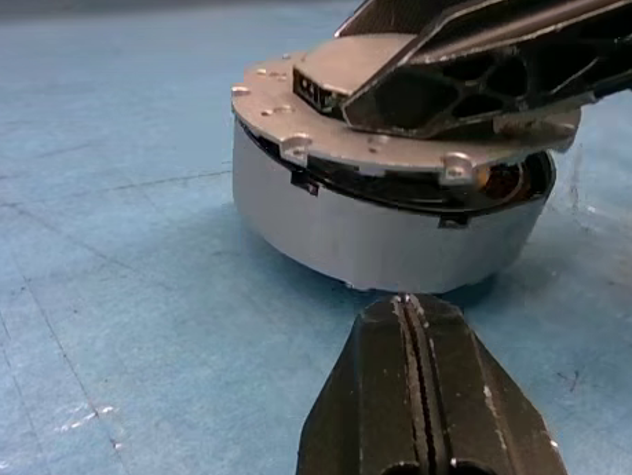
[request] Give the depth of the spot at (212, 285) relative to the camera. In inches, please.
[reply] 6.4 in
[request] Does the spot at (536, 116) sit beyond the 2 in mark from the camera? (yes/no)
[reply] yes
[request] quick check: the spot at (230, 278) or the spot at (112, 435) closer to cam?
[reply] the spot at (112, 435)
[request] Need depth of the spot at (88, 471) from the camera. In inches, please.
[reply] 4.4 in
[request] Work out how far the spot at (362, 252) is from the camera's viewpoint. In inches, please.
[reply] 5.3 in
